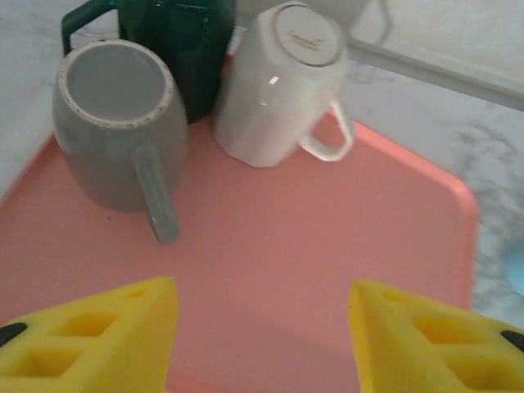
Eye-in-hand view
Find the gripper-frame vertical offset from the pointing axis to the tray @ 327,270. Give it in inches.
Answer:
down 4.7 inches
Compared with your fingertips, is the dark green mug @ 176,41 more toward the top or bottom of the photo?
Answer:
top
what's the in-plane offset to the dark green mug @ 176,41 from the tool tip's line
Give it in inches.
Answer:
left 2.2 inches; up 2.3 inches
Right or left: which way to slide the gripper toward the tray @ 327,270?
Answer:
right
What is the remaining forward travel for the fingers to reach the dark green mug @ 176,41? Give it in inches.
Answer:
5.7 inches
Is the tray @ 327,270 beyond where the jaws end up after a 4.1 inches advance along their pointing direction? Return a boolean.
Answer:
true
